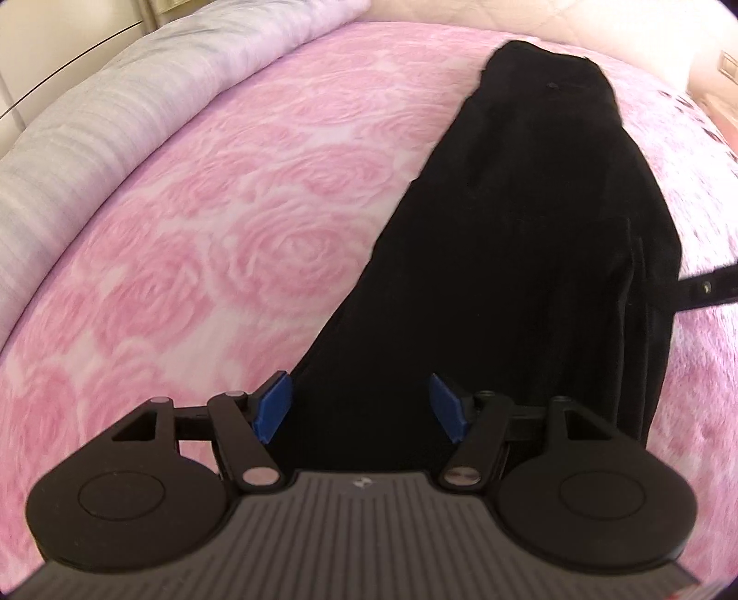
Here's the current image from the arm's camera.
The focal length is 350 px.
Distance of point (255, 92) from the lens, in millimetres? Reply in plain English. Relative to the camera, point (255, 92) sits at a depth of 499 millimetres.
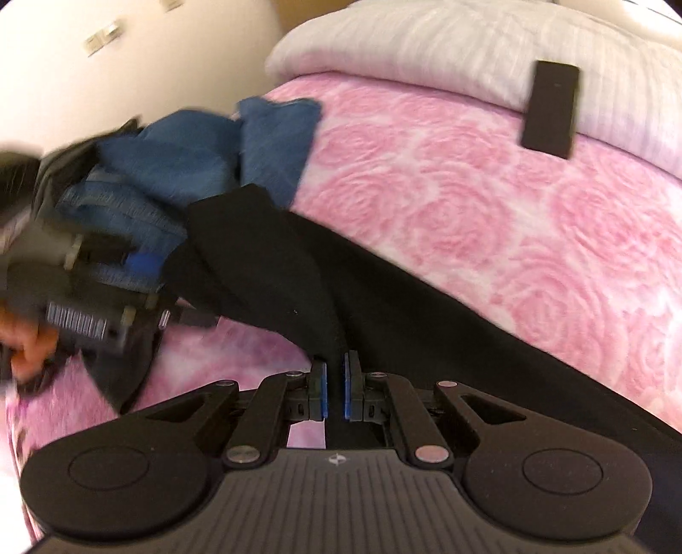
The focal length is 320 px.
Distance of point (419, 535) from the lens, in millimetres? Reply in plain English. Relative to the camera, point (419, 535) sits at a depth of 35 millimetres.
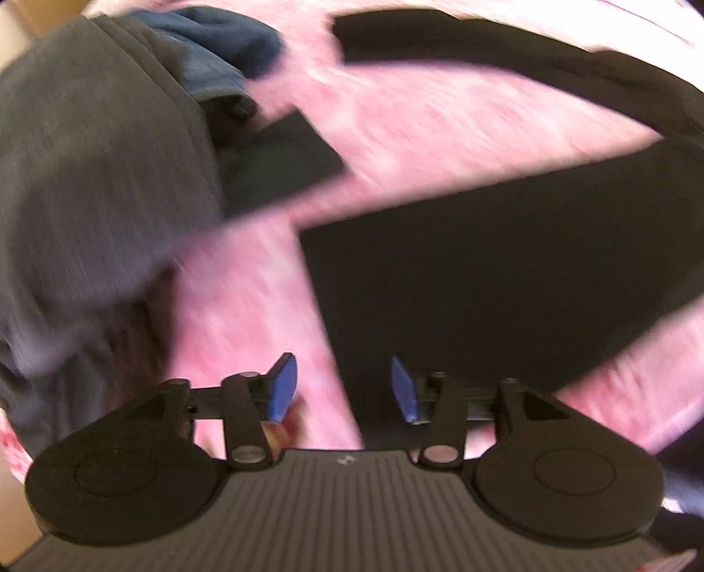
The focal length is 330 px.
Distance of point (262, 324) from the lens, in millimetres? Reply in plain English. Relative to the camera, point (262, 324) sits at a depth of 237 millimetres.
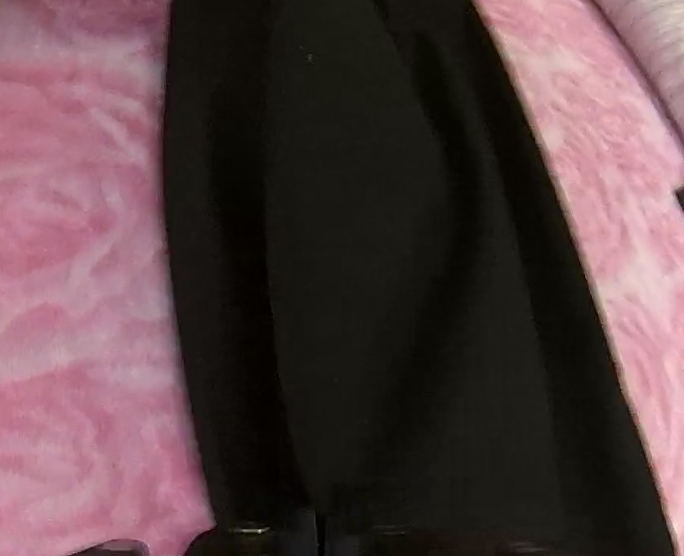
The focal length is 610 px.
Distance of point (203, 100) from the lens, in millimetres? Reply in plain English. Relative to the camera, point (203, 100) sits at a depth of 215 millimetres.
